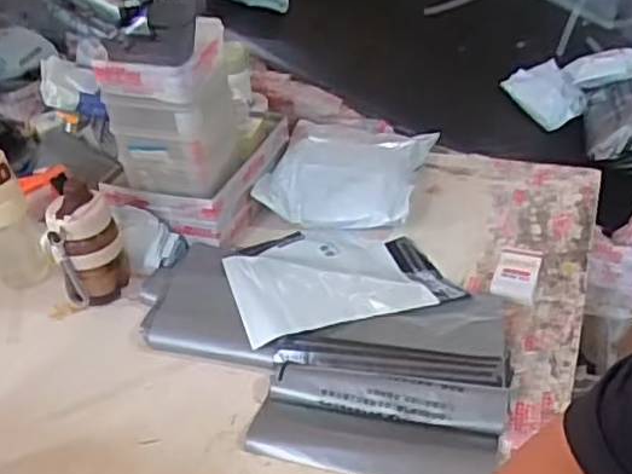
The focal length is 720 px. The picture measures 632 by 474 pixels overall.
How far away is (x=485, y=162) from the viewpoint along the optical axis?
1276 millimetres

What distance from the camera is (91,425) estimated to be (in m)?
0.82

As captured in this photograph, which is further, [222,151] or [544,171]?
[544,171]

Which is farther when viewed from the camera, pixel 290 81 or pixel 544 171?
pixel 290 81

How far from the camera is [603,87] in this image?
1808 mm

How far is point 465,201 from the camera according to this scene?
3.915ft

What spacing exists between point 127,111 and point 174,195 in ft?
0.47

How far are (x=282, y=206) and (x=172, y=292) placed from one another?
24.3 cm

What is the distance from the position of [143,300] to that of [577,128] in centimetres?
123.0

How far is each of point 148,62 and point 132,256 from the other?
294mm

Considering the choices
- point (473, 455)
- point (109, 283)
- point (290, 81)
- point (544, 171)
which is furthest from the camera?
point (290, 81)

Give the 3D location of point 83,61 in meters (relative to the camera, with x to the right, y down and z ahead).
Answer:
(-0.478, -0.361, 1.479)

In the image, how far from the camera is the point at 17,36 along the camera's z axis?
1.36m

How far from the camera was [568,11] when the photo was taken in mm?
2058

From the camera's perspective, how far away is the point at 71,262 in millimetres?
949

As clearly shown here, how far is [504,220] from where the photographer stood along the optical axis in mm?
1134

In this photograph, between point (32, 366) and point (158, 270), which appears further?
point (158, 270)

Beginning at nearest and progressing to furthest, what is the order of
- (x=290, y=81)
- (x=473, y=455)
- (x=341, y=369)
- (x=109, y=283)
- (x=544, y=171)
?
(x=473, y=455) < (x=341, y=369) < (x=109, y=283) < (x=544, y=171) < (x=290, y=81)

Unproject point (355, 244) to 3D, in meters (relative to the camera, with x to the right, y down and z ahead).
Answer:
(0.059, 0.013, 1.087)

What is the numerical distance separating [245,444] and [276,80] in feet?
2.56

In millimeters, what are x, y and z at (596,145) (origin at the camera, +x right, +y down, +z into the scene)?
(633, -204, 1698)

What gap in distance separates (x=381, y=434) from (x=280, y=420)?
4.53 inches

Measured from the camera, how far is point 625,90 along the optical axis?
173.7 cm
